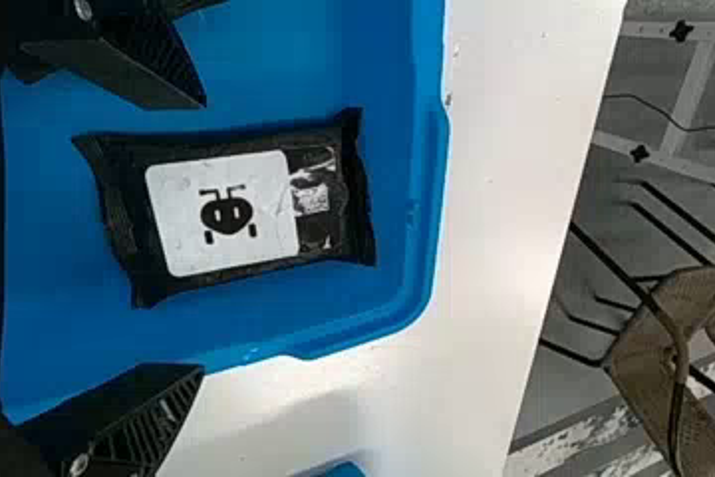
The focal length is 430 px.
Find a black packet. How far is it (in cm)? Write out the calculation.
Location: (233, 205)
Edge pixels: (103, 222), (366, 194)
Span in the image = √((366 - 103)² + (222 - 194)²) = 264 px
Real span ≈ 13.5 cm
Distance = focal length × real span / span in the image = 430 × 13.5 / 264 = 22.0 cm
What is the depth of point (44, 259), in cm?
21.8
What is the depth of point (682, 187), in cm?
177.6
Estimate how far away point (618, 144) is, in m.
1.095
